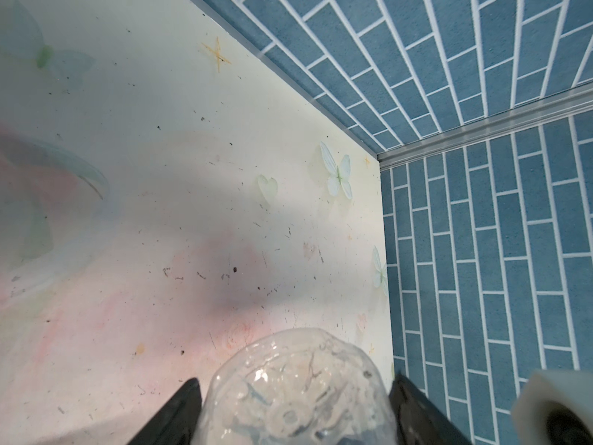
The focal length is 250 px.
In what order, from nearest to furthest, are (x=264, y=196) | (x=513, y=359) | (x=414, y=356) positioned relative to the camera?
(x=264, y=196)
(x=513, y=359)
(x=414, y=356)

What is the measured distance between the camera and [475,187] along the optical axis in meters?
0.559

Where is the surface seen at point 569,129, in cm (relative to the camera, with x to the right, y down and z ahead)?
(50.5, -16.0, 48.2)

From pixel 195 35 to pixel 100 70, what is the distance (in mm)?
106

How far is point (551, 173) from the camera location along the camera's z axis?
19.16 inches

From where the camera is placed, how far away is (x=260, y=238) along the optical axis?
0.925ft

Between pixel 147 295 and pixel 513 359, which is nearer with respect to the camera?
pixel 147 295

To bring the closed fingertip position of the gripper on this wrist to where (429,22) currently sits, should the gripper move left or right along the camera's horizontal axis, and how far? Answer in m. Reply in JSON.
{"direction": "right", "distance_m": 0.166}

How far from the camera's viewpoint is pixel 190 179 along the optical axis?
227 millimetres

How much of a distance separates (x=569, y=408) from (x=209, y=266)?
8.98 inches

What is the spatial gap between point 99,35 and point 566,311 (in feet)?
2.400

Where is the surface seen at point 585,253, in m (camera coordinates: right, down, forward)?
(0.509, 0.051, 0.441)

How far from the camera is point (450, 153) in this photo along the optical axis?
60.1 cm

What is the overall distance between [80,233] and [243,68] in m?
0.234

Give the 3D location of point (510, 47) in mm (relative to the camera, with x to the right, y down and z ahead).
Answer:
(300, -227, 374)

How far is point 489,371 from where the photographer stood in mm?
493

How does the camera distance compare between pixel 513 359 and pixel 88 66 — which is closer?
pixel 88 66

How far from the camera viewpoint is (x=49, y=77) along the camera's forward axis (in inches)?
6.46

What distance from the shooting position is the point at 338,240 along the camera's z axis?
42.2 centimetres

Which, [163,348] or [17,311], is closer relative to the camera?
[17,311]

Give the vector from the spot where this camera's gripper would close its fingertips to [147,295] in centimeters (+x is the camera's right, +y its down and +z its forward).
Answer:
(-11.1, -0.7, 9.4)

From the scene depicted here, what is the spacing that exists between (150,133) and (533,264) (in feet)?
2.144

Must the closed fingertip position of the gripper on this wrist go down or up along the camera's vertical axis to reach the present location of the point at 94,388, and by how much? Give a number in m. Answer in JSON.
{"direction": "down", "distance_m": 0.040}

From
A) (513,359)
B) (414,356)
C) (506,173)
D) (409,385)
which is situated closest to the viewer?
(409,385)

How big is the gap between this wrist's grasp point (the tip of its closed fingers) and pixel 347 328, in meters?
0.344

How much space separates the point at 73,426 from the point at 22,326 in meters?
0.064

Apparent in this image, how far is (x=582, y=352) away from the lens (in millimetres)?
421
